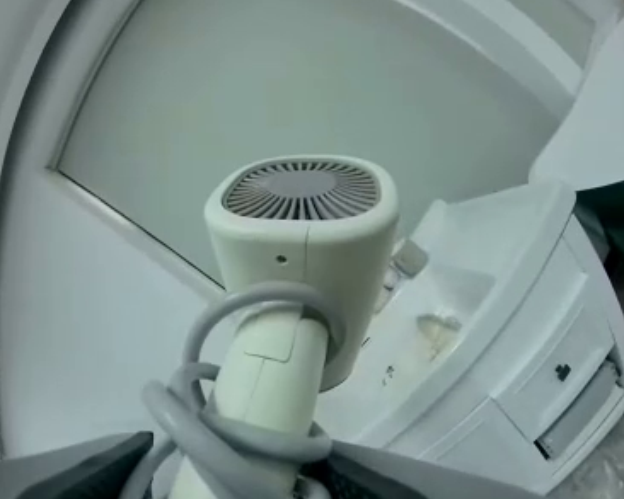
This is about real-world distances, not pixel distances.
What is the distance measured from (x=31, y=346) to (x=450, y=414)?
212.8 centimetres

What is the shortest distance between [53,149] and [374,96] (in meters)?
1.662

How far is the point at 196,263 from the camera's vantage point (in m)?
1.046

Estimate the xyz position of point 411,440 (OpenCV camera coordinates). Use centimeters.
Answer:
(21.7, 34.2, 41.8)

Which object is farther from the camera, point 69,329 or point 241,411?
point 69,329

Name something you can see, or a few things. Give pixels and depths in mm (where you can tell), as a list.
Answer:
- handle [263,385]: 77 mm
- barrel [299,237]

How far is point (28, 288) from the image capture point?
91.3cm

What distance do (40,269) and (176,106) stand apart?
1148mm

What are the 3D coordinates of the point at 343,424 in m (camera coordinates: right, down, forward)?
(0.126, 0.515, 0.683)

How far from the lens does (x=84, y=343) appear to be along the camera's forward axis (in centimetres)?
91.7

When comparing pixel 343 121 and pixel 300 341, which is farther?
pixel 343 121

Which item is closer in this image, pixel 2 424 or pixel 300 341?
pixel 300 341

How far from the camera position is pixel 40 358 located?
0.926 metres

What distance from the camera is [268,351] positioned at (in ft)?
0.278

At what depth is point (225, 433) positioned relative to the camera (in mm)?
61

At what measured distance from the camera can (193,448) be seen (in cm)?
5.2

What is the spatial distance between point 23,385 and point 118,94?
2.187 meters

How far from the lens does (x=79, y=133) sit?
1.041m
